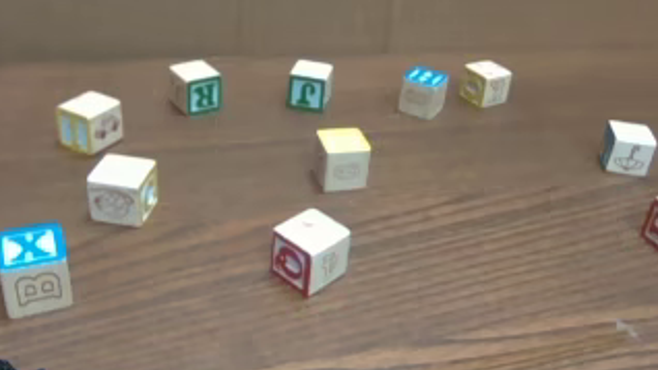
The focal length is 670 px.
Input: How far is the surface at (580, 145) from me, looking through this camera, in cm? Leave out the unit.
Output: 53.8
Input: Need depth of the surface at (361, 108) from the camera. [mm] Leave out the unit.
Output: 558
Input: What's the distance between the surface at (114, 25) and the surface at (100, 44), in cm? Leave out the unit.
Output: 2.2
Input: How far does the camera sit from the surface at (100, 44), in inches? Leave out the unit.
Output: 23.4
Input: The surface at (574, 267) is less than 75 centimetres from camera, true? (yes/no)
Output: Yes.
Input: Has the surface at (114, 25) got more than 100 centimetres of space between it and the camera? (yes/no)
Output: No.
